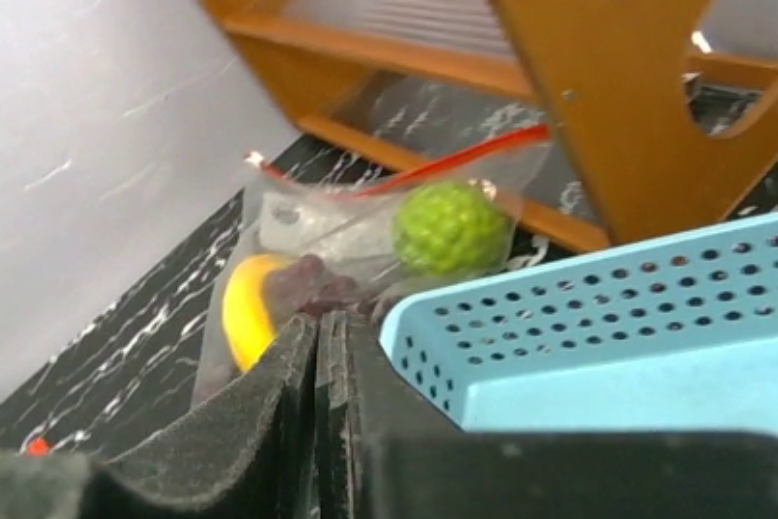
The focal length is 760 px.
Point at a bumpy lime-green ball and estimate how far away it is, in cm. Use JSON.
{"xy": [448, 226], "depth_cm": 49.7}
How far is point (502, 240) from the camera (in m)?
0.506
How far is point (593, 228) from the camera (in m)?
0.494
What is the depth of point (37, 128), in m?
0.760
